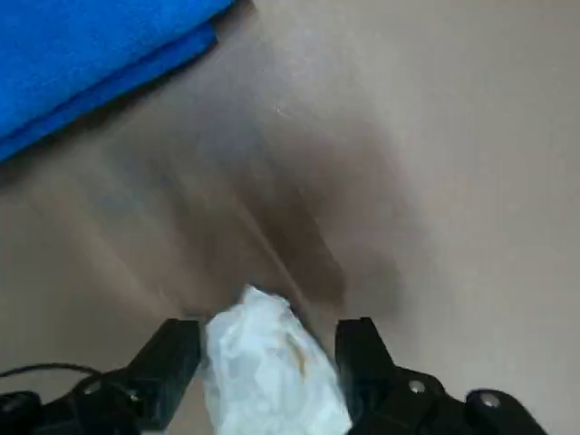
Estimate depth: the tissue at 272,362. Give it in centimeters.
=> 13.7 cm, roughly.
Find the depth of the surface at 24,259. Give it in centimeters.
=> I'd estimate 16.9 cm.
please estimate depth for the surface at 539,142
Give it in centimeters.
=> It's roughly 14.6 cm from the lens.
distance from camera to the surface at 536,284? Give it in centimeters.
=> That's 16.1 cm.
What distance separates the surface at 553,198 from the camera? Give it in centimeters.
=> The camera is 15.1 cm from the surface at 553,198.
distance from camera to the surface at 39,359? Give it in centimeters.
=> Close to 18.2 cm.
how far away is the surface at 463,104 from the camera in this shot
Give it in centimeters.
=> Depth: 14.4 cm.
